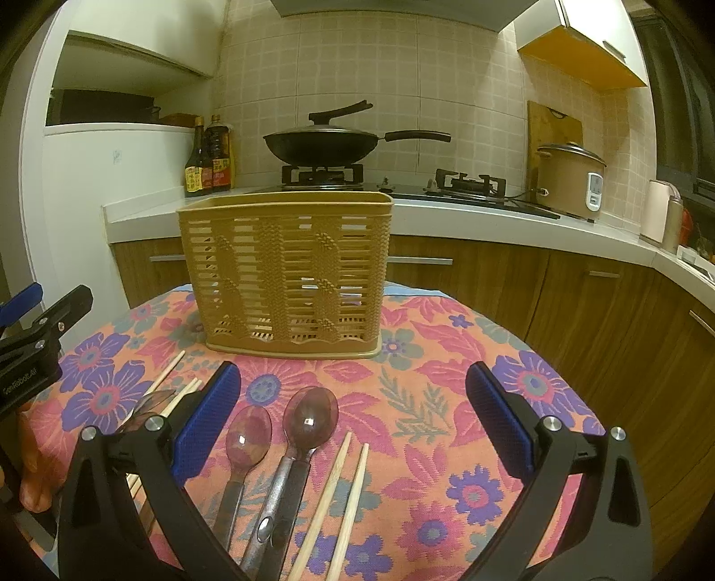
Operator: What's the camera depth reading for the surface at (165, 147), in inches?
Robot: 24.2 in.
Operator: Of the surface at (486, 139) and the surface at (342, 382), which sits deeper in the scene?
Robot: The surface at (486, 139).
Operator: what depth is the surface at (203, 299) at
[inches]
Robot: 9.2 in.
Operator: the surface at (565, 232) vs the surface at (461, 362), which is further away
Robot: The surface at (565, 232).
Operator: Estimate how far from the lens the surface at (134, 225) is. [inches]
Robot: 17.4 in.
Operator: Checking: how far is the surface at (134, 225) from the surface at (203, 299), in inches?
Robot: 16.7 in.
